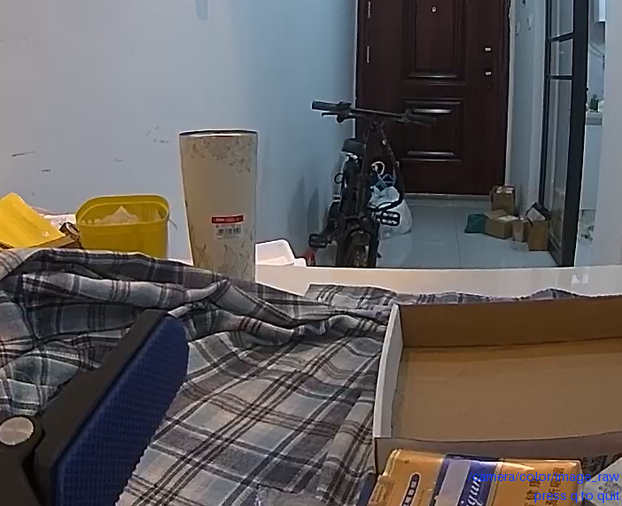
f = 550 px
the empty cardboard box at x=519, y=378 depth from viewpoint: 0.37 m
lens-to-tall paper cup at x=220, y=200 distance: 0.53 m
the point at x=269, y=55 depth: 2.04 m
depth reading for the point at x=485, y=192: 4.15 m
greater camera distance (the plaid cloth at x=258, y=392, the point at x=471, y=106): The point at x=471, y=106
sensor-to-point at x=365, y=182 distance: 2.58 m
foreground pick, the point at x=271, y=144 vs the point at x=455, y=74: The point at x=271, y=144
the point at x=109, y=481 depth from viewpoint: 0.08 m
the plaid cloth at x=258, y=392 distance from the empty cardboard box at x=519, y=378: 0.19 m
